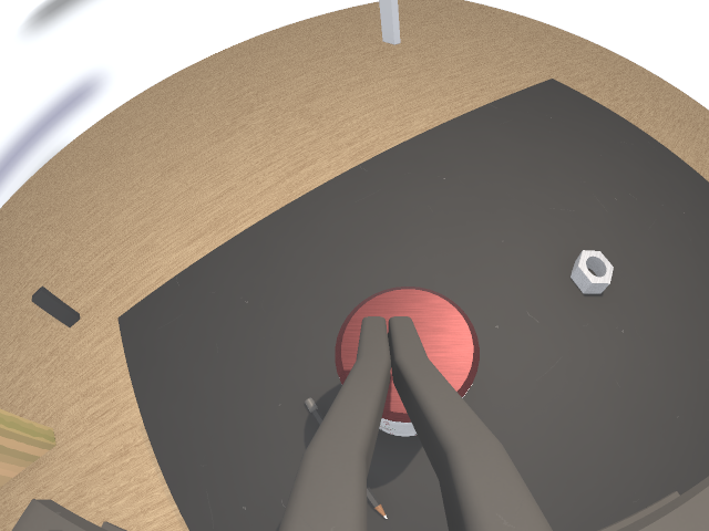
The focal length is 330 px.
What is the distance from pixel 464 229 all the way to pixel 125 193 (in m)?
2.26

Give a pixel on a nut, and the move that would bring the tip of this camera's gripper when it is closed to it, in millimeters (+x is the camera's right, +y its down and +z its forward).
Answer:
[596, 267], offset (233, -25, 138)

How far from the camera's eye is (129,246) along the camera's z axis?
1.49 meters

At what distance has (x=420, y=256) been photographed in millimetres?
317

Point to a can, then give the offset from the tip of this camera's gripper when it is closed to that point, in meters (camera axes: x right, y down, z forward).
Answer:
(435, 333), offset (0.027, 0.007, 0.026)

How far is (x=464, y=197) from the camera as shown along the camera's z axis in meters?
0.35

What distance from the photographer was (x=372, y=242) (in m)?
0.33

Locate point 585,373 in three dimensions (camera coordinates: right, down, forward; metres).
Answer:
(0.200, 0.095, 0.225)

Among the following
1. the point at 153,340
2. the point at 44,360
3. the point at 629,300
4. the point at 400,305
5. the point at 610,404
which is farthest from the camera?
the point at 44,360

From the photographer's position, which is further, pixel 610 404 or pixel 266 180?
pixel 266 180

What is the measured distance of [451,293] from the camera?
289 millimetres

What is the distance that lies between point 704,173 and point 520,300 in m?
2.57

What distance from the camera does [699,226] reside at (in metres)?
0.28

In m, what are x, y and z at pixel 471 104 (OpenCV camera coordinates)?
(0.720, -1.008, 1.781)

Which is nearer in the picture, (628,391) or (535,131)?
(628,391)

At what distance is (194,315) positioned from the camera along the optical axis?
1.027 ft

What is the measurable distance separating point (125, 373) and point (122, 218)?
1.03 metres

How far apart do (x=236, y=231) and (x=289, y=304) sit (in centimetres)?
121.2

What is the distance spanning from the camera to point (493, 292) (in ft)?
0.93
